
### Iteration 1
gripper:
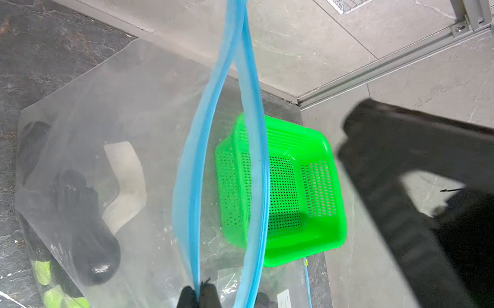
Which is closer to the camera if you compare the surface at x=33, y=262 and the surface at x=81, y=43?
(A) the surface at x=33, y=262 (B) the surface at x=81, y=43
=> (A) the surface at x=33, y=262
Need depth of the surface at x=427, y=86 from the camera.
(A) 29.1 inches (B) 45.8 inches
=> (A) 29.1 inches
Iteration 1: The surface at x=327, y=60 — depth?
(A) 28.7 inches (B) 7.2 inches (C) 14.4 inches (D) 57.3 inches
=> (A) 28.7 inches
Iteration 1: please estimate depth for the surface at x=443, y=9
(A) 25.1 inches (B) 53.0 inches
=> (A) 25.1 inches

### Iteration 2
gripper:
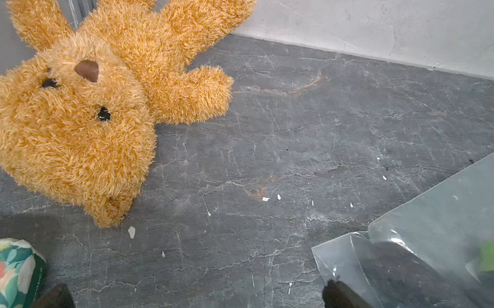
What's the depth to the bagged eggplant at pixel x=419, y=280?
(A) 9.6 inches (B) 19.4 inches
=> (A) 9.6 inches
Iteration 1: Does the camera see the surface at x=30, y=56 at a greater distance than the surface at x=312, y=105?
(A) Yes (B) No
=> (B) No
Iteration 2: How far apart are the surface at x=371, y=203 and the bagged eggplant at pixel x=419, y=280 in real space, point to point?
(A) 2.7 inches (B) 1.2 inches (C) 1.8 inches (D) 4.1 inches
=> (A) 2.7 inches
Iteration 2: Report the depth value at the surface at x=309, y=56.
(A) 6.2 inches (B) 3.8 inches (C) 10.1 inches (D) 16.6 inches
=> (D) 16.6 inches
